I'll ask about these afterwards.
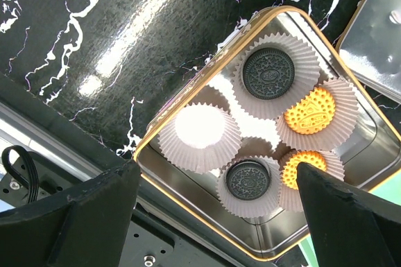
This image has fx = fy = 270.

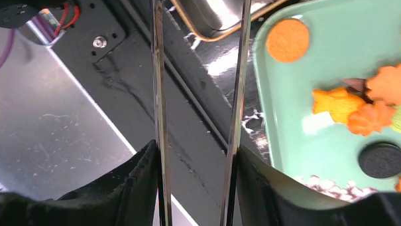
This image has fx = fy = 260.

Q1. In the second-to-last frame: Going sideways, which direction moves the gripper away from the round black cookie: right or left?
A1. Left.

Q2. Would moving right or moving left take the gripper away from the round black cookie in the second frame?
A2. Left.

